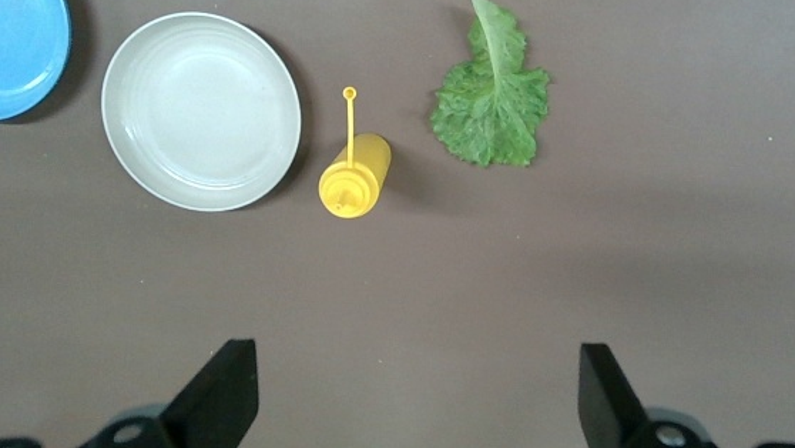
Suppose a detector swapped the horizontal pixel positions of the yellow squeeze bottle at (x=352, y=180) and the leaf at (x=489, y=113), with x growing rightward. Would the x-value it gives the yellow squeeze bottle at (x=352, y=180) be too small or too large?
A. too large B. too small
A
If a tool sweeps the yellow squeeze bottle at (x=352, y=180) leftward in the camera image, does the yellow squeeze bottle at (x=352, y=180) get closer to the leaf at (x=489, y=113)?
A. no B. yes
A
